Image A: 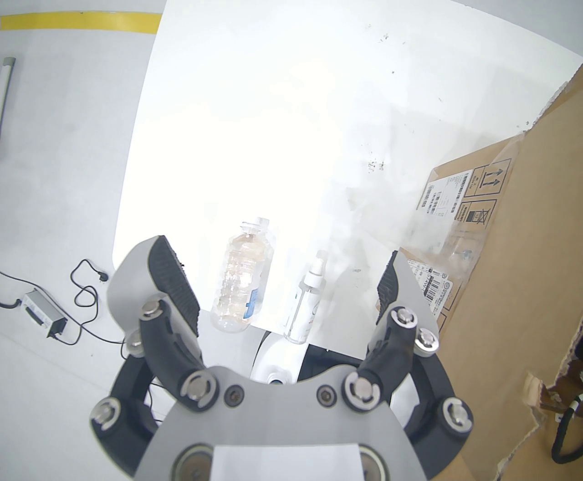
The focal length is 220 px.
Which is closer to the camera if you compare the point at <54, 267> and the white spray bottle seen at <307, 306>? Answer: The white spray bottle seen at <307, 306>
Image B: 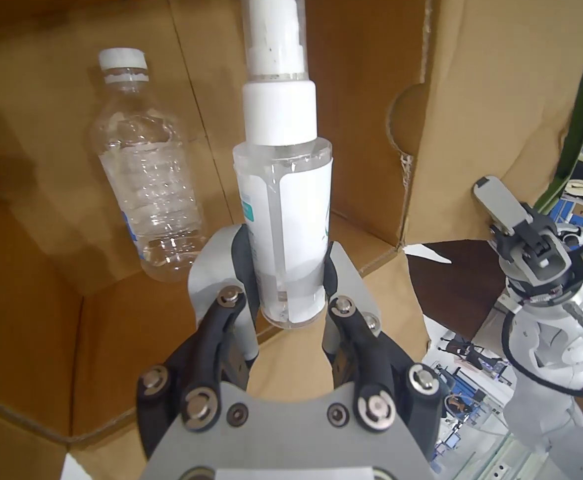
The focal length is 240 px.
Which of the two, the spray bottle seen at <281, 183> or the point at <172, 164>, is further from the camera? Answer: The point at <172, 164>
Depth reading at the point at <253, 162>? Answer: Roughly 8.7 centimetres
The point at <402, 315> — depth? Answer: Roughly 23.7 centimetres
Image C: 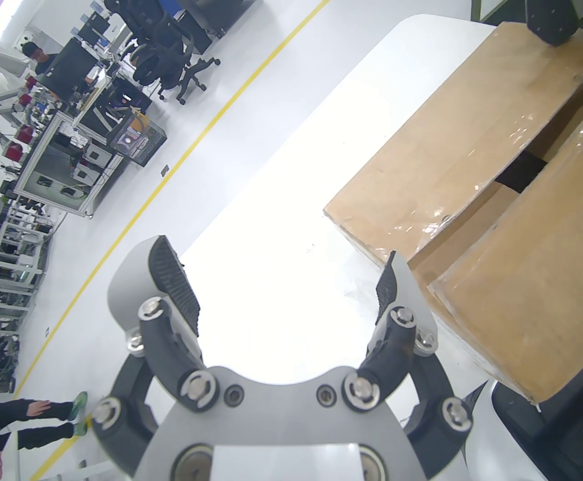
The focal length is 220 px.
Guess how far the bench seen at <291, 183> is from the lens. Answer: Roughly 50.7 centimetres
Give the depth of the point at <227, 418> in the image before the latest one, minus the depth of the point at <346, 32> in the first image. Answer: -25.3 centimetres
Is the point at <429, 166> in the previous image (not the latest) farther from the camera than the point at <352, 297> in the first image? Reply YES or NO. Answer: NO
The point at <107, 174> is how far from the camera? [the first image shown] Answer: Roughly 101.6 centimetres
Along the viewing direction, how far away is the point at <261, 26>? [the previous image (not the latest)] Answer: Roughly 7.0 centimetres
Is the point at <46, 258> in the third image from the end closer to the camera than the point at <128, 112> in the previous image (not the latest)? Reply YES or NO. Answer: NO
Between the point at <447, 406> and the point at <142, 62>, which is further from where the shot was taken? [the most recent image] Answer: The point at <142, 62>
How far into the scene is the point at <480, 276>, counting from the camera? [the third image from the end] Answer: Roughly 15.8 centimetres
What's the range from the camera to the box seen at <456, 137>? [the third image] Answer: Roughly 20.2 centimetres
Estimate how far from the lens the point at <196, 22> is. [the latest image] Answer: Roughly 255.5 centimetres
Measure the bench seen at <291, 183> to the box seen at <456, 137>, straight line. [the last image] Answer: Roughly 34.1 centimetres
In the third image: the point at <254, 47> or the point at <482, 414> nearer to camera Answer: The point at <482, 414>
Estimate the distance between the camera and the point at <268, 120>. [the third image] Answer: Roughly 162.8 centimetres
